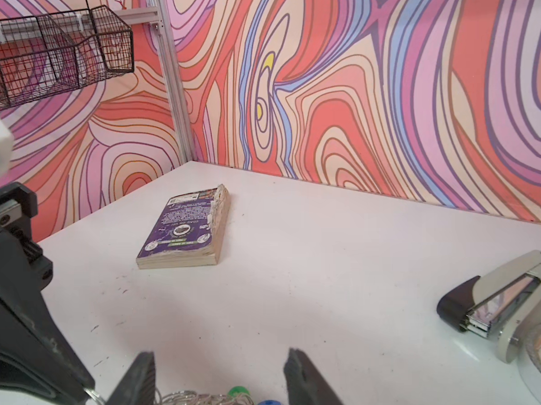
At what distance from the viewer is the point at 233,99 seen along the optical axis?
29.35 inches

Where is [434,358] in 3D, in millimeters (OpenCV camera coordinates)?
(149, 136, 322)

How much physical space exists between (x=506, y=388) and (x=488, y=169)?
1.068ft

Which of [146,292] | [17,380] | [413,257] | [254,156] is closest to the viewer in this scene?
[17,380]

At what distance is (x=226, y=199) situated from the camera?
1.936ft

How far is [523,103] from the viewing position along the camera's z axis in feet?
1.561

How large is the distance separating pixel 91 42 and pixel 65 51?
0.065 meters

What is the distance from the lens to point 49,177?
0.599 m

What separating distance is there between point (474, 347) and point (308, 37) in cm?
51.1

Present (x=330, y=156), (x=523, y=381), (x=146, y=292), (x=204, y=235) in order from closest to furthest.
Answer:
(x=523, y=381)
(x=146, y=292)
(x=204, y=235)
(x=330, y=156)

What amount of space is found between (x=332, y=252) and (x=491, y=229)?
21.7cm

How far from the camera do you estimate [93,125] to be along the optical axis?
0.659 meters

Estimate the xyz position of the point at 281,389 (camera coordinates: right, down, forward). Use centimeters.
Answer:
(0.7, 16.5, 29.9)

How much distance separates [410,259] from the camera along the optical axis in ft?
1.454

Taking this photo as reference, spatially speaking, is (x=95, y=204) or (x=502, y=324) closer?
(x=502, y=324)

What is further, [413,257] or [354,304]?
[413,257]

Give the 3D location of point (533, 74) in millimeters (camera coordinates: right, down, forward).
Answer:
(332, -157, 460)

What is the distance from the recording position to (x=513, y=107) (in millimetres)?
483

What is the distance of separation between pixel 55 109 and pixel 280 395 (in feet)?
2.176

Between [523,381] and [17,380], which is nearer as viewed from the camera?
[17,380]

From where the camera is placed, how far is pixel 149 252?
460 millimetres

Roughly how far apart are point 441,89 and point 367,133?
0.414ft

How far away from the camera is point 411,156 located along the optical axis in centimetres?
57.8
